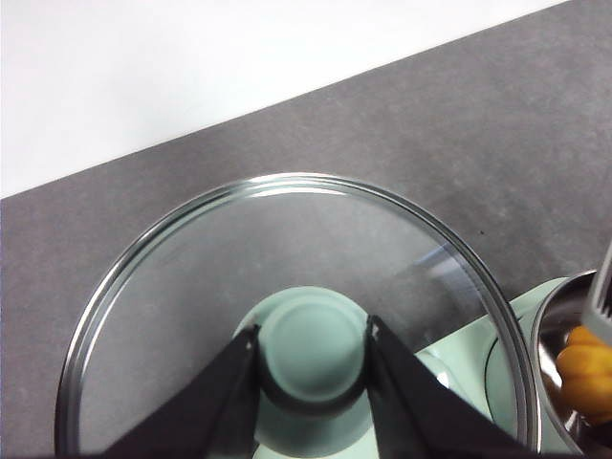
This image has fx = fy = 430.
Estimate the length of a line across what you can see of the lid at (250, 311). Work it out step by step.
Real size ≈ 15.5 cm
Endpoints: (83, 315), (508, 307)
Apparent size = sqrt((508 - 83)^2 + (315 - 307)^2) = 425 px
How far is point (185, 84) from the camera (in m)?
0.499
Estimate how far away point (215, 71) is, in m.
0.504
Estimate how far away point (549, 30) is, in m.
0.684
